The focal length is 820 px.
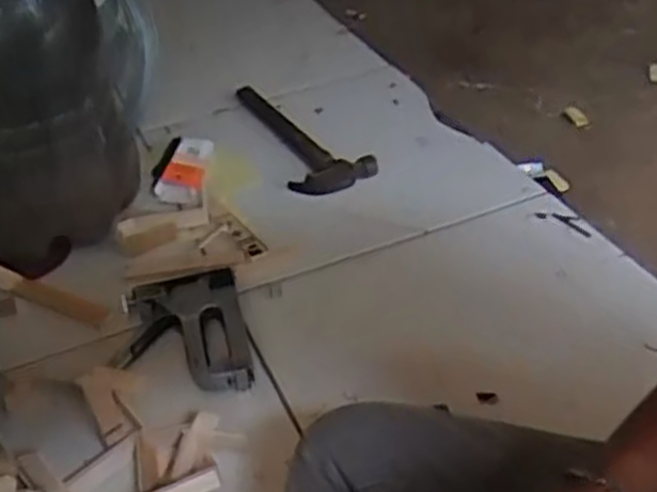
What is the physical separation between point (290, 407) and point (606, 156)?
74.7 centimetres

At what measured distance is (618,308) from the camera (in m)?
0.799

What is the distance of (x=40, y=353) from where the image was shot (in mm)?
802

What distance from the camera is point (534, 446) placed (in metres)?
0.528

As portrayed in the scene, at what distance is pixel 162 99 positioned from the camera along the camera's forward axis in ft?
4.015

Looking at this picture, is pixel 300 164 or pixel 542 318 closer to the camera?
pixel 542 318

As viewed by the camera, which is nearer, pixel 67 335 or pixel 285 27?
pixel 67 335

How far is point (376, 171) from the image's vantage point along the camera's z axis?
1018mm

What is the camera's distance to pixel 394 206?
96.6 cm

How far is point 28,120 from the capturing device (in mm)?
783

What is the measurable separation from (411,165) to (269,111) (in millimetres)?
237

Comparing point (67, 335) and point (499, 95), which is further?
point (499, 95)

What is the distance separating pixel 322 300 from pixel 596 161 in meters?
0.587

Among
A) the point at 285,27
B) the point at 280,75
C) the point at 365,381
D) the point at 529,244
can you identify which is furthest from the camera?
the point at 285,27

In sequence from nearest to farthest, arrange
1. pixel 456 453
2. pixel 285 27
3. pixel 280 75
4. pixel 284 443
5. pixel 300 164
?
pixel 456 453 → pixel 284 443 → pixel 300 164 → pixel 280 75 → pixel 285 27

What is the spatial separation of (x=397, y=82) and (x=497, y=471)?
31.93 inches

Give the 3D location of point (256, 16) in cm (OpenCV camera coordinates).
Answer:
(-12.2, -39.1, 140.9)

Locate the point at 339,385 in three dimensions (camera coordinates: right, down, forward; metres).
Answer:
(0.010, 0.129, 0.757)

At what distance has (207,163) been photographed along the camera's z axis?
1.031 metres

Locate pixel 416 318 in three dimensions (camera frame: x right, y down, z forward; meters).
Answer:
(0.087, 0.072, 0.823)

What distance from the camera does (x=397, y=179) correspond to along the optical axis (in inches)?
39.65

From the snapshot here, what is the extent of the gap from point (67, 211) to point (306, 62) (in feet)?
1.717

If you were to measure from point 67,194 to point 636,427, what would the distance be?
0.657 meters
